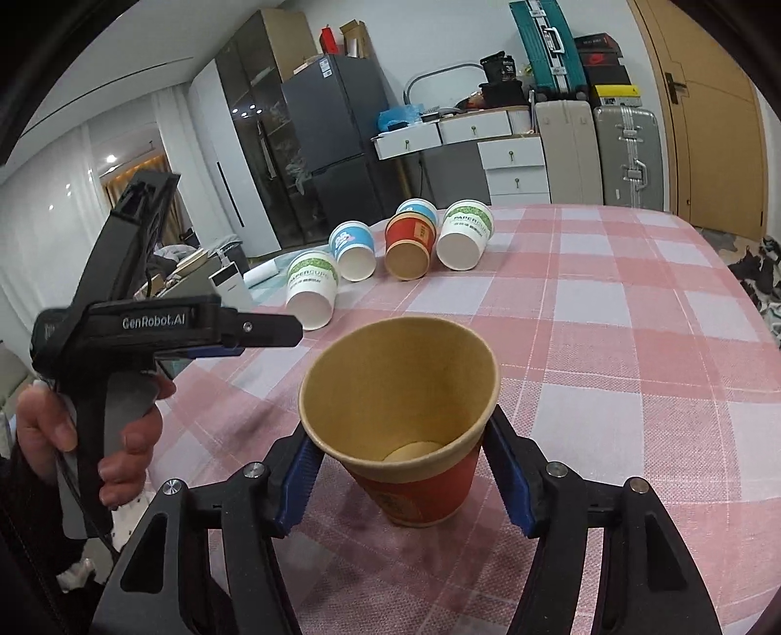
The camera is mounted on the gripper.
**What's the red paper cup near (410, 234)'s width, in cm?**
It's about 5.8 cm across.

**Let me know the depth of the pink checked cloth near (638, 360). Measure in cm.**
The pink checked cloth near (638, 360) sits about 17.2 cm away.

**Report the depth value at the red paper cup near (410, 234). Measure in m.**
Roughly 0.360 m.

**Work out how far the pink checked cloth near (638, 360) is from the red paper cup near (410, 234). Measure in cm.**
28.9 cm

